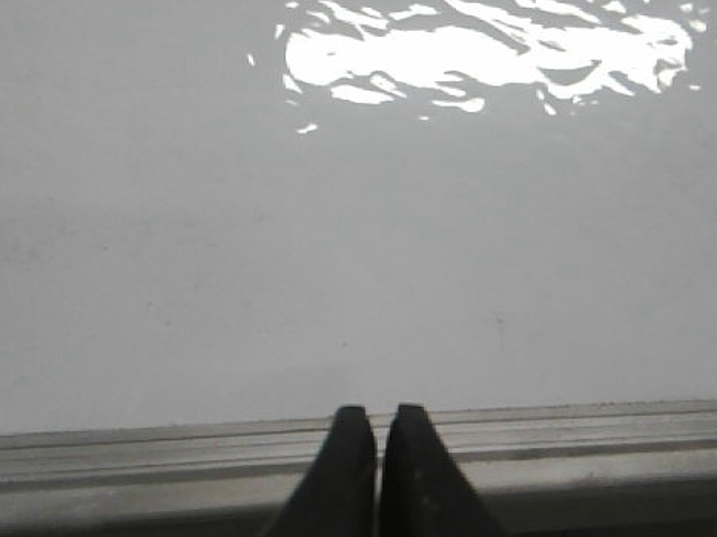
Point (191, 146) appears at a camera distance of 6.7 inches.
Along the camera's viewing axis, point (650, 445) is 6.5 inches out.
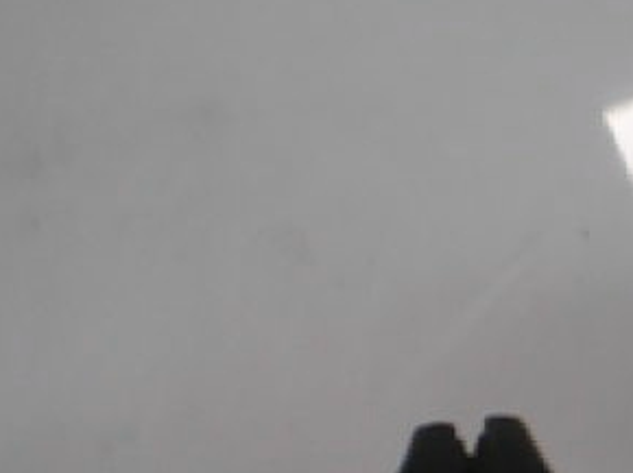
Point (68, 49) appears at a camera distance of 14.6 inches.
Along the camera's viewing axis, point (132, 352) is 12.8 inches out.
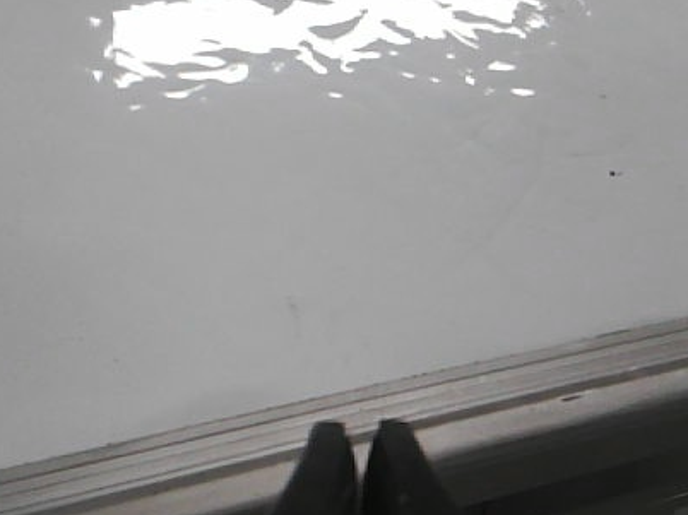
Point (676, 147) appears at a camera distance of 7.9 inches.
Along the camera's viewing axis, point (271, 380) is 6.7 inches out.
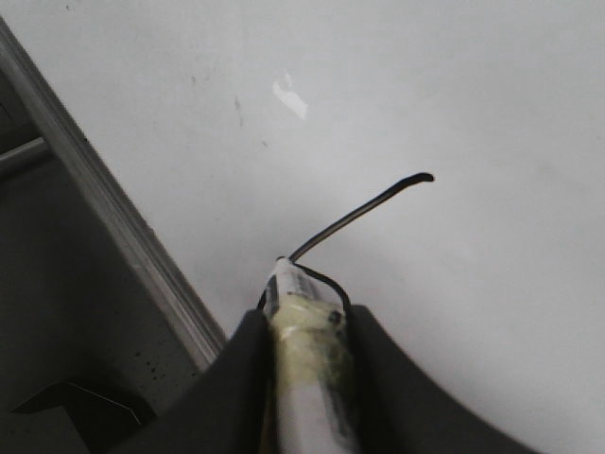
Point (60, 136) appears at a camera distance of 9.2 inches.
Along the camera's viewing axis, point (311, 54) is 7.0 inches out.
